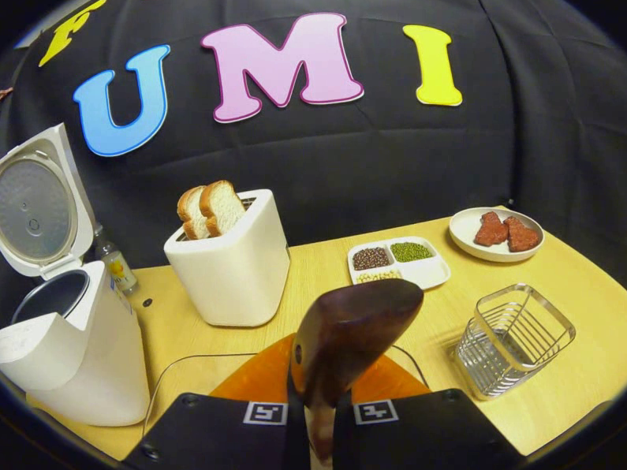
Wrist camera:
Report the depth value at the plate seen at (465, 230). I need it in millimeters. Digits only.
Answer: 459
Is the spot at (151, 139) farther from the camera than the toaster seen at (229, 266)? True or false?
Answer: true
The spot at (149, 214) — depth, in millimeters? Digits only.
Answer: 552
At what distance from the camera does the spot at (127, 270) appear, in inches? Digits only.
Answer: 17.8
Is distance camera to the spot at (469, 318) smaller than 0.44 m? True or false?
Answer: true
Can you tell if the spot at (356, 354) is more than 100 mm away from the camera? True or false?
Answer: false
